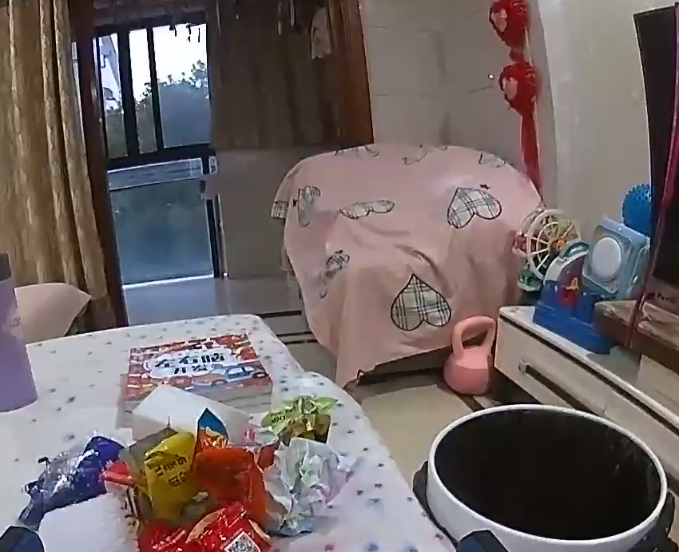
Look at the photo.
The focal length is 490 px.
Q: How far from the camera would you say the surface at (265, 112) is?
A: 362.7 cm
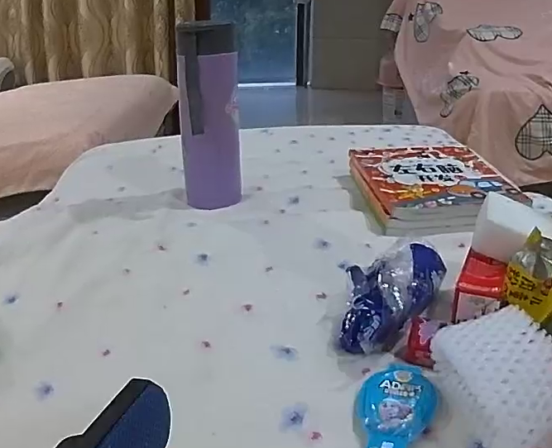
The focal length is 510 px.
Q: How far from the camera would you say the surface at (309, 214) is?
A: 51.7 cm
